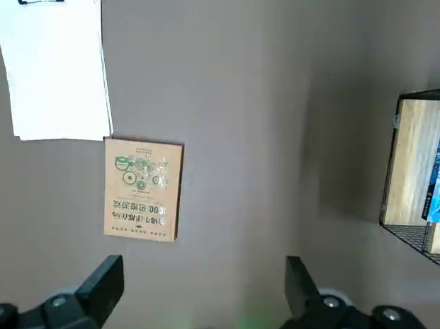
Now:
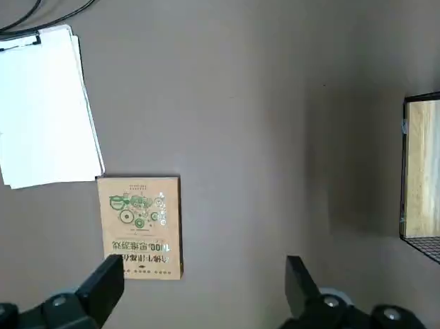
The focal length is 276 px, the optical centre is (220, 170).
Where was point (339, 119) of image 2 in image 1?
[338, 107]
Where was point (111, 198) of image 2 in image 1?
[117, 159]
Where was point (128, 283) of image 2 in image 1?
[124, 241]
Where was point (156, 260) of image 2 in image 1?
[153, 222]
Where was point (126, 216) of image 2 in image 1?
[129, 178]
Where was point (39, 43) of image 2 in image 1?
[62, 1]
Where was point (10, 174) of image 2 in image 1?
[20, 125]
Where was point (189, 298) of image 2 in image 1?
[180, 261]
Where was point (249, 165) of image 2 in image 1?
[249, 141]
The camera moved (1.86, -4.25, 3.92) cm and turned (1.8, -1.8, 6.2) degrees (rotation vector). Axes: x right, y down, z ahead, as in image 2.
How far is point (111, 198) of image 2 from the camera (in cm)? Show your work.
In image 1: (117, 159)
Lens distortion: small
Corrected for the turn = (117, 159) rotated by (-1.8, 1.8, -6.2) degrees = (127, 178)
Disparity in y = 178 - 198 = -20 px
Pixels from centre = 178 - 170 = 8 px
Depth = (focal length · move down - pixels from centre · move ahead) / disparity = (276 · (-4.25) - 8 · 3.92) / (-20) = (-1173 - 31.36) / (-20) = -1204.36 / (-20) = 60.2 cm
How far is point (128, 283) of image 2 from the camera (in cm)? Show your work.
In image 1: (124, 241)
Lens distortion: small
Corrected for the turn = (124, 241) rotated by (-1.8, 1.8, -6.2) degrees = (141, 259)
Disparity in y = 259 - 283 = -24 px
Pixels from centre = 259 - 170 = 89 px
Depth = (focal length · move down - pixels from centre · move ahead) / disparity = (276 · (-4.25) - 89 · 3.92) / (-24) = (-1173 - 348.88) / (-24) = -1521.88 / (-24) = 63.4 cm
